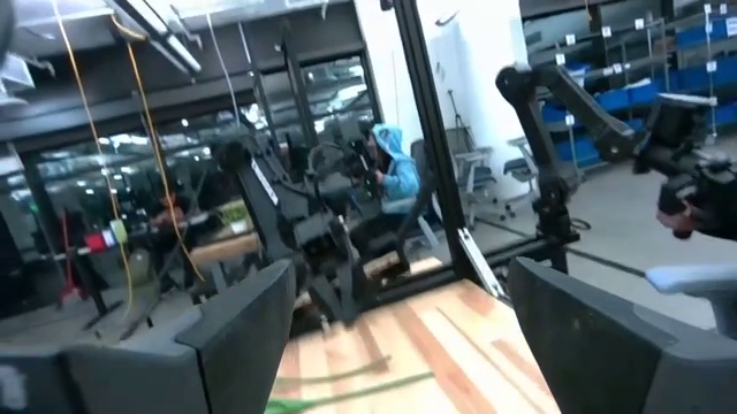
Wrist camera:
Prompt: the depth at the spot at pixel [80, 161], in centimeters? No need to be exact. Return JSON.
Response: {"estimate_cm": 409}

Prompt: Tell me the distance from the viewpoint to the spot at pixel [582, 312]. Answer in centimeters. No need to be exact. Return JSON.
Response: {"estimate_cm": 7}

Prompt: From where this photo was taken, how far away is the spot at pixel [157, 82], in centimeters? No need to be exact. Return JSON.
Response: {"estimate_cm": 418}

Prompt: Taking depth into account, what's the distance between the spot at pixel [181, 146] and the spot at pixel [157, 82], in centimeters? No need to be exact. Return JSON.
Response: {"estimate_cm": 76}

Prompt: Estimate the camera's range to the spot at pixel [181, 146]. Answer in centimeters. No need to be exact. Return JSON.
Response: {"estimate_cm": 427}

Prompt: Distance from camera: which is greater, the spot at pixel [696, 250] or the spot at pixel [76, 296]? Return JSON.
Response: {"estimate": "spot at pixel [76, 296]"}

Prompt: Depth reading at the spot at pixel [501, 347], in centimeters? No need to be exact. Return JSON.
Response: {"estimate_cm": 53}

